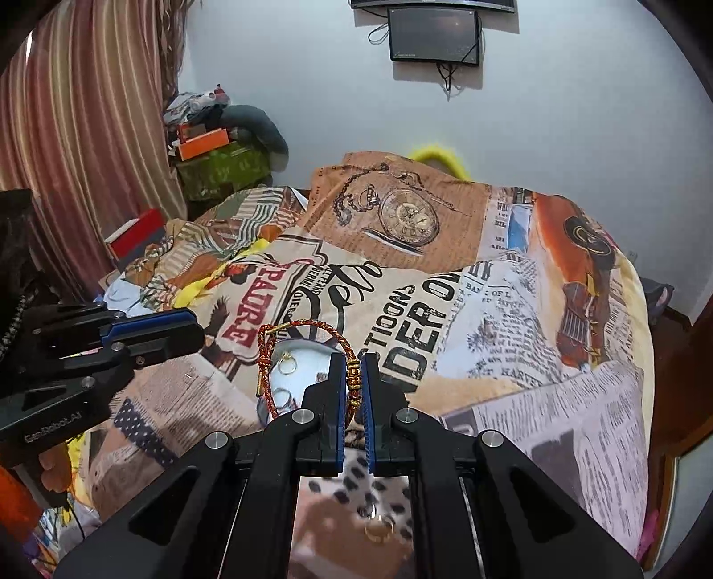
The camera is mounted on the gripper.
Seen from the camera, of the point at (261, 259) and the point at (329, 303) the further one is the point at (261, 259).
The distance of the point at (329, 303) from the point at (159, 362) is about 23.7 centimetres.
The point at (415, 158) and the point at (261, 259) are 111.2 centimetres apart.
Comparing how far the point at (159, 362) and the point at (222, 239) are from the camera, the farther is the point at (222, 239).
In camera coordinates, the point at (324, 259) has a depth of 49.3 centimetres.
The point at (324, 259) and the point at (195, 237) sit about 61.0 centimetres from each other.
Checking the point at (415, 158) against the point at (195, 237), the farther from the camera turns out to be the point at (415, 158).
